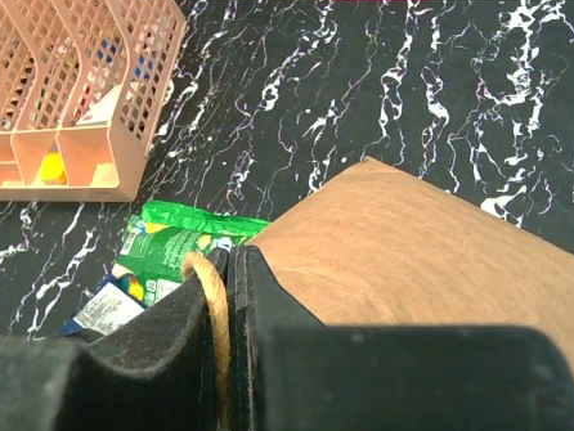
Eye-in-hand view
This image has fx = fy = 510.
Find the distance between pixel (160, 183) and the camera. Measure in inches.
26.1
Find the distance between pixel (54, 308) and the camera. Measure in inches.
24.8
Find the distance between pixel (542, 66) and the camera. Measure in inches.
22.6
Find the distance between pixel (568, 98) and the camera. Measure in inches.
21.6
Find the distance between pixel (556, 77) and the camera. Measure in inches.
22.2
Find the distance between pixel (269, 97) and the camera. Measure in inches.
26.4
